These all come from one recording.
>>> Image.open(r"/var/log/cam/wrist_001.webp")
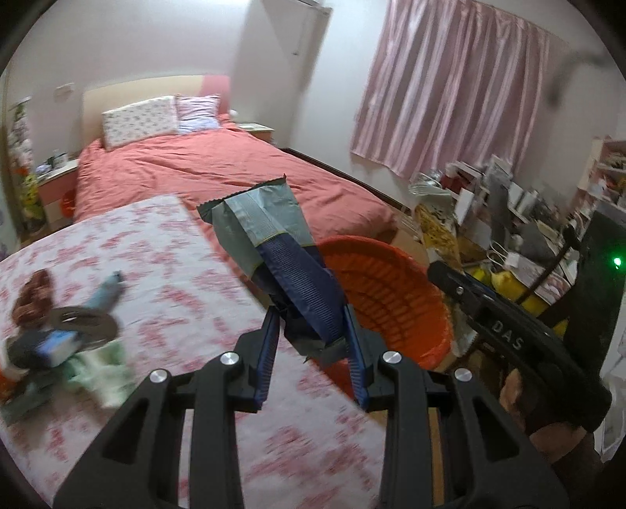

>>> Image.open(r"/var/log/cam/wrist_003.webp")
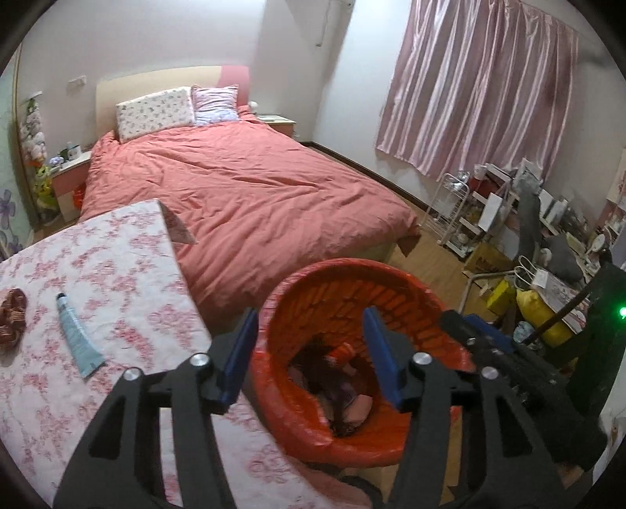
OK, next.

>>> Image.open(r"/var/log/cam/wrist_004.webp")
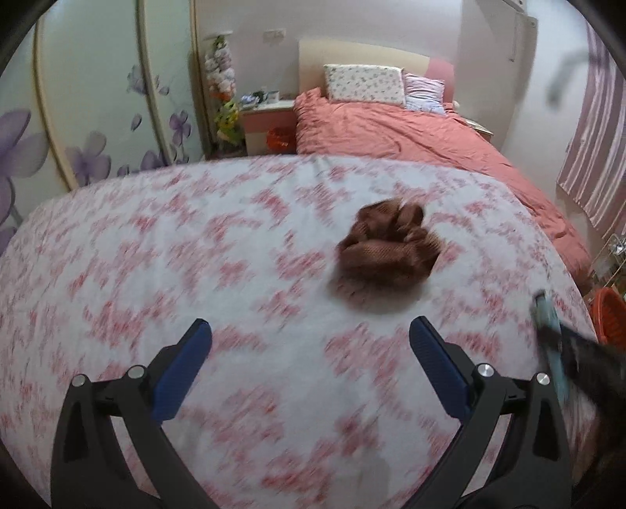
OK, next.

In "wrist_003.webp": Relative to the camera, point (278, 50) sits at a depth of 181.9 cm.
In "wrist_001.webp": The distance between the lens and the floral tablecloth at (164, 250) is 29.8 cm.
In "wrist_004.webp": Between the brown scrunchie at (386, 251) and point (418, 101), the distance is 209.4 cm.
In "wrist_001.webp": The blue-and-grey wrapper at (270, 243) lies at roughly 10.5 cm from the camera.
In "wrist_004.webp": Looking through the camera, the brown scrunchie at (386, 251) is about 16.3 cm away.
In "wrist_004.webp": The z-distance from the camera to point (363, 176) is 29.0 cm.
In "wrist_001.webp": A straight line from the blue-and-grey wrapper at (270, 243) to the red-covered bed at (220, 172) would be 124.2 cm long.
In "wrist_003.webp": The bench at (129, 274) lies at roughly 23.6 cm from the camera.
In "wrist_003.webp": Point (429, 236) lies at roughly 185.1 cm from the camera.
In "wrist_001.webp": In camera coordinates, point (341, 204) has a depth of 111.8 cm.
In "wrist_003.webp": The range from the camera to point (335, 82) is 237.2 cm.
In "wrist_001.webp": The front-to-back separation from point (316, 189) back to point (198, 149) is 21.0 cm.
